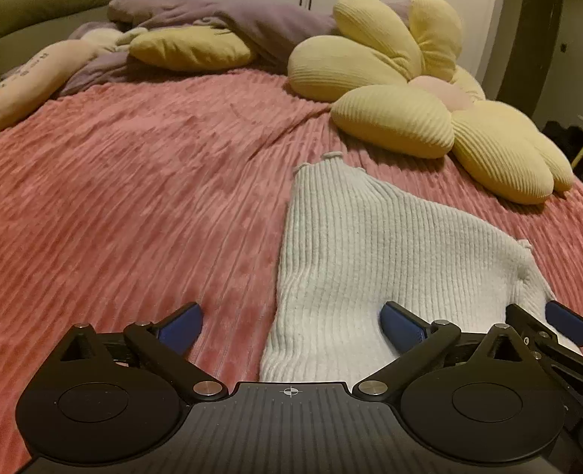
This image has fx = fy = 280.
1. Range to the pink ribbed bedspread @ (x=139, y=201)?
Roughly 205 mm
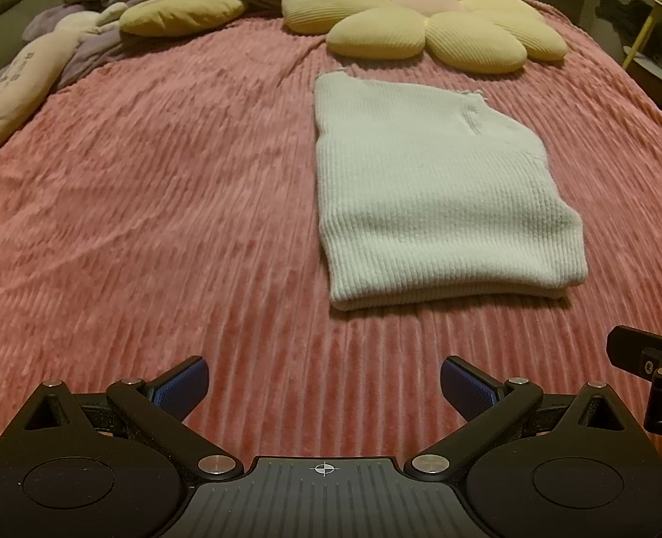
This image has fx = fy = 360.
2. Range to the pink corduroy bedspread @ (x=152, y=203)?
Roughly 346 mm
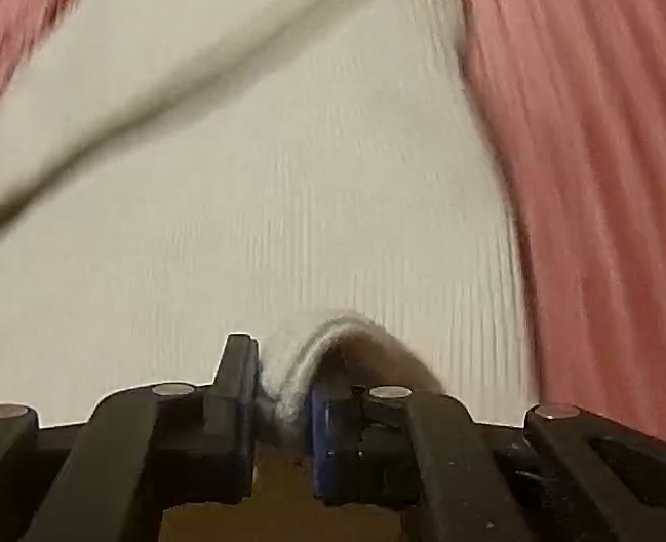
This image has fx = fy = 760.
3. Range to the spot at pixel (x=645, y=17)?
Roughly 207 mm
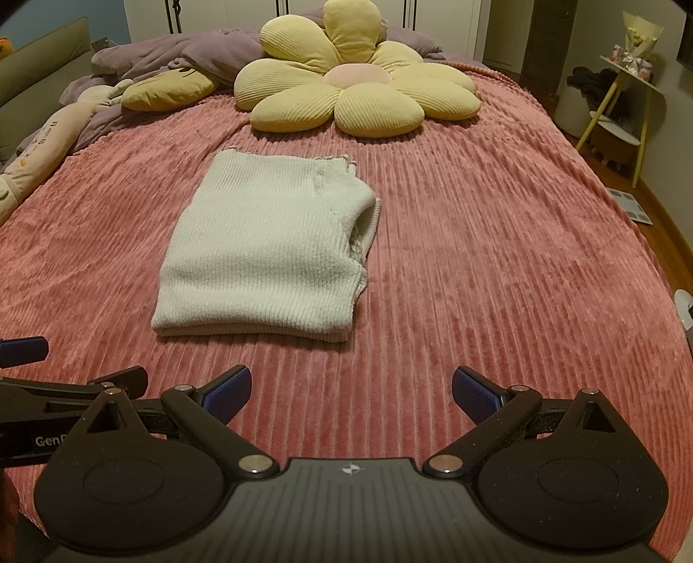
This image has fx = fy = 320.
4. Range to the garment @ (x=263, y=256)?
Roughly 279 mm
